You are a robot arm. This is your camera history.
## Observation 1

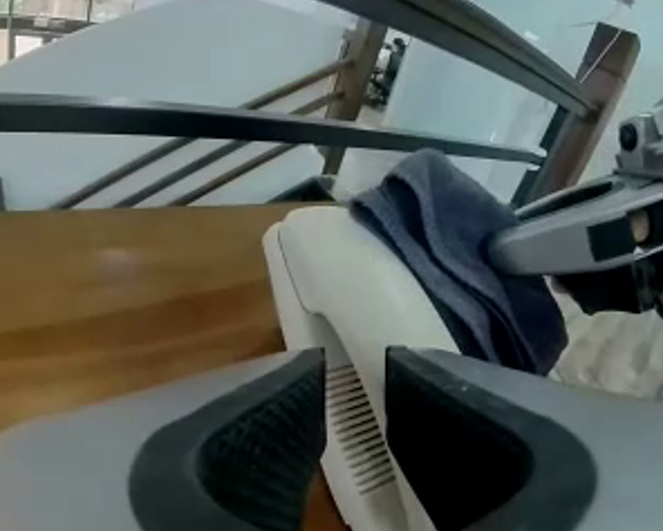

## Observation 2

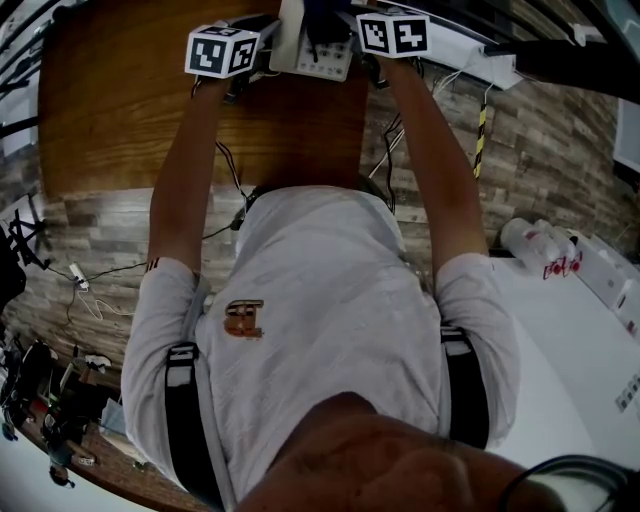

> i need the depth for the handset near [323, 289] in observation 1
0.5ft
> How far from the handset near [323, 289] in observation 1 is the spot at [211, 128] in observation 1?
0.9ft
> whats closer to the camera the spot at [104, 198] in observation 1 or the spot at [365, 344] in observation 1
the spot at [365, 344] in observation 1
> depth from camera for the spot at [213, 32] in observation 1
5.3ft
